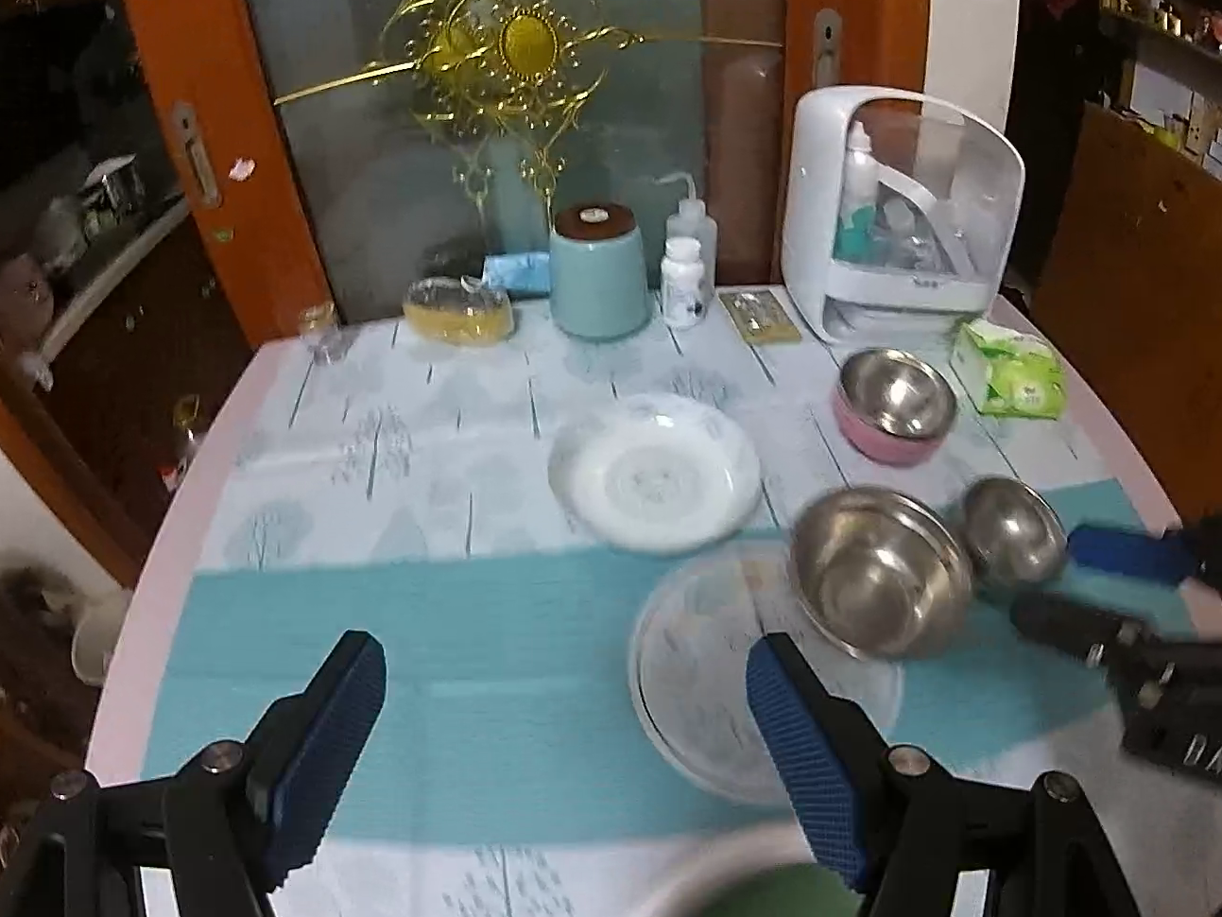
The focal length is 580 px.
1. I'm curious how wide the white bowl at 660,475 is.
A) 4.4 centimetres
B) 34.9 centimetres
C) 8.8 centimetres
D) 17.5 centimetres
D
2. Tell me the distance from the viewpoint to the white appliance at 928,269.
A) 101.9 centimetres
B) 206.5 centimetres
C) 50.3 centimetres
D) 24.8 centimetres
C
